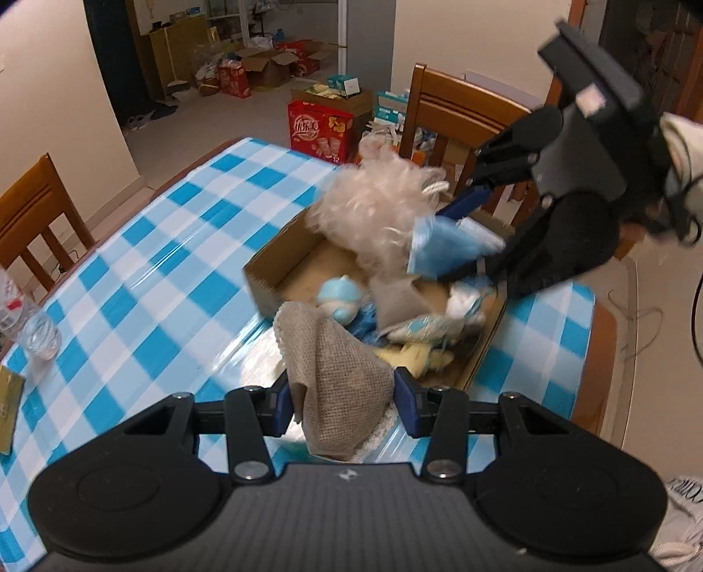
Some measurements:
Between the spot at pixel (x=462, y=257) and the spot at pixel (x=93, y=303), the one closer to the camera is the spot at pixel (x=462, y=257).
The camera depth at the spot at pixel (x=502, y=260) is 18 centimetres.
Between the spot at pixel (x=530, y=89) and the spot at pixel (x=409, y=203), the distance is 146 centimetres.
